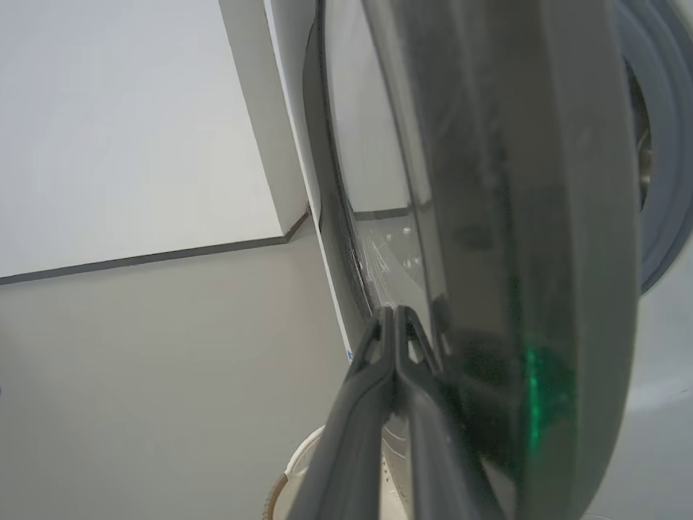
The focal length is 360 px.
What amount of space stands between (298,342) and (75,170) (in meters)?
1.205

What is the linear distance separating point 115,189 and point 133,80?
42.8 centimetres

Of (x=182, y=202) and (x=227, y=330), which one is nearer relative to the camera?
(x=227, y=330)

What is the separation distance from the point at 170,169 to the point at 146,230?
285 mm

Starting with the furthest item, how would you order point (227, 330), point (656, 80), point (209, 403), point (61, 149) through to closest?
point (61, 149), point (227, 330), point (209, 403), point (656, 80)

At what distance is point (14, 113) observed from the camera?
135.6 centimetres

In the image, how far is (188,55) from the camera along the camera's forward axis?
1.311 m

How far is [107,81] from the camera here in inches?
52.30

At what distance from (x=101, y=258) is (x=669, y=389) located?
6.137 ft

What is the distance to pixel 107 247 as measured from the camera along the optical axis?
1.580m

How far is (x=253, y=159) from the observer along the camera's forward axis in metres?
1.464

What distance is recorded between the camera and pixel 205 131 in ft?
4.673

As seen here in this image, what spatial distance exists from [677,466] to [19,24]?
194.1 cm

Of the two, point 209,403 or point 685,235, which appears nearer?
point 685,235

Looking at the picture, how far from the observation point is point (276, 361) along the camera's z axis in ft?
2.859

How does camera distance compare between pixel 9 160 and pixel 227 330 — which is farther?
pixel 9 160

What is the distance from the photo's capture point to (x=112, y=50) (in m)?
1.291

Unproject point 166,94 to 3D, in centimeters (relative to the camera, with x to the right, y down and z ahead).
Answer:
(-66.2, -61.0, 136.1)

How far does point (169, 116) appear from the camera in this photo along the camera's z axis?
54.87 inches

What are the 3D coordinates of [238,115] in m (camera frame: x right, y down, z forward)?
(-0.410, -0.556, 1.399)

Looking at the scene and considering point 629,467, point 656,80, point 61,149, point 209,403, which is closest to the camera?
point 656,80

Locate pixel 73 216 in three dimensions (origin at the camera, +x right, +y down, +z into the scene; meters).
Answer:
(-1.103, -0.178, 1.525)

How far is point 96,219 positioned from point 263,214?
2.201 feet
